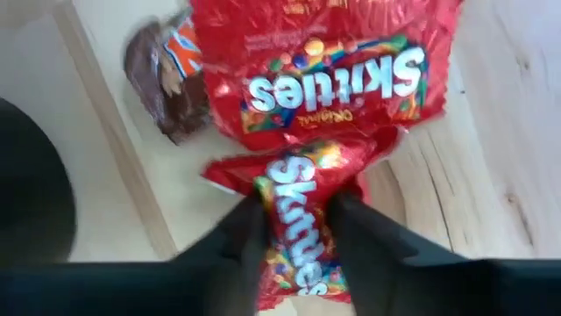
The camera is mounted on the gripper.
depth to point [350, 110]: 8.4 centimetres.
the brown bar seen at [162, 83] ↔ point [369, 47] distance: 6.2 centimetres.
depth order point [394, 287] vs the brown bar seen at [162, 83] - farther: The brown bar seen at [162, 83].
